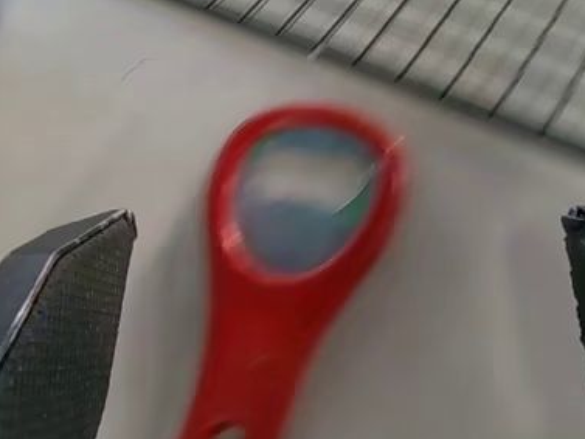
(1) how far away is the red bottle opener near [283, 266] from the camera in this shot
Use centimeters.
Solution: about 13.0 centimeters
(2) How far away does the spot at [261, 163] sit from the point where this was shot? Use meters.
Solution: about 0.144 meters
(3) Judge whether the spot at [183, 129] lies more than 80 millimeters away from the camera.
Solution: yes
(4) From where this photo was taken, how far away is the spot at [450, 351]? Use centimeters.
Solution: about 11.7 centimeters
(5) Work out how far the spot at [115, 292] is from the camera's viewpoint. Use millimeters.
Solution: about 96 millimeters
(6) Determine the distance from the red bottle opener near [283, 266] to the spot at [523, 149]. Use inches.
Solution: about 2.4 inches
